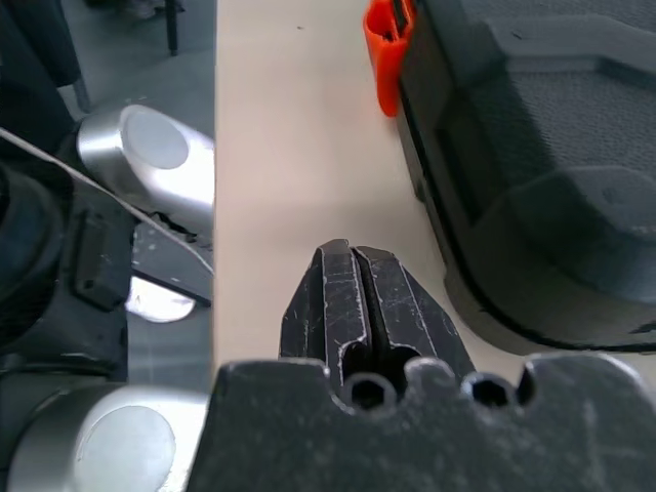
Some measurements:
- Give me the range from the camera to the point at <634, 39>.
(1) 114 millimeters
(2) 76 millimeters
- 1
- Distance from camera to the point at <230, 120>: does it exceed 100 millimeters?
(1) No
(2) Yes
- 2
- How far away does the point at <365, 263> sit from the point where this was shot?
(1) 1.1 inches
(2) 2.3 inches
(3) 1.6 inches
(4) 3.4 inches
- 4
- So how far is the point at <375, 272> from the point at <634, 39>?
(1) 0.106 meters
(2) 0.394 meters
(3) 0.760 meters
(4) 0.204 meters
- 1
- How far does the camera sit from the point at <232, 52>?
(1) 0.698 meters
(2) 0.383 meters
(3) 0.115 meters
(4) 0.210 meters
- 4
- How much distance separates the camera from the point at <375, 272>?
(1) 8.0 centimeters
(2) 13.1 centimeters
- 1
